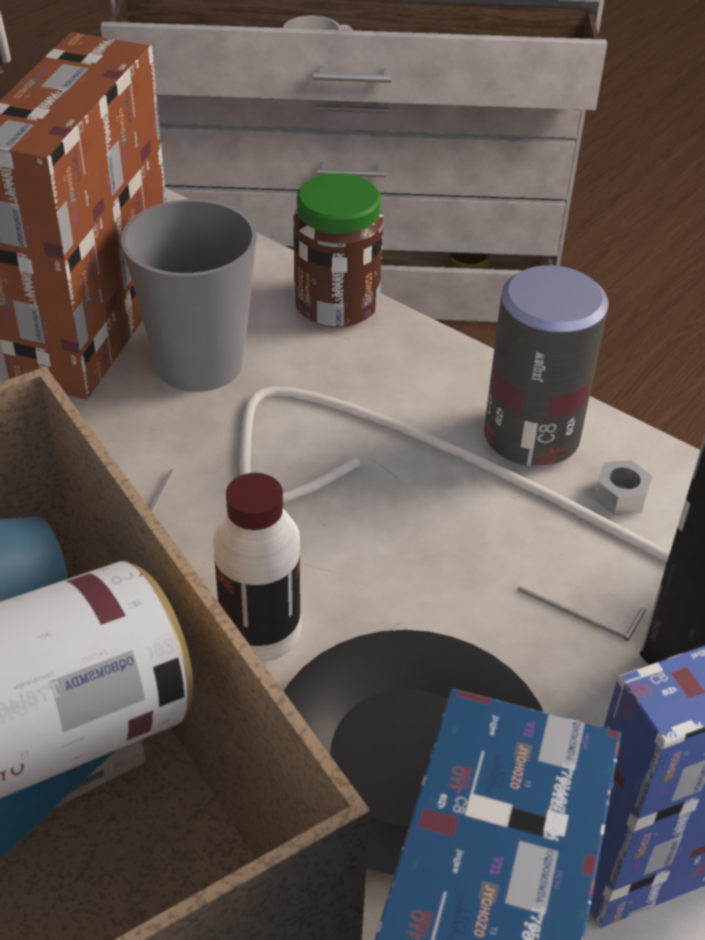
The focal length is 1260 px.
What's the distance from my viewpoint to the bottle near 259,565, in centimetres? 66.9
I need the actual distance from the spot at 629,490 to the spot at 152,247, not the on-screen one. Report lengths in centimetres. 36.2
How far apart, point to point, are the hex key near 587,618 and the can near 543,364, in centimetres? 15.7
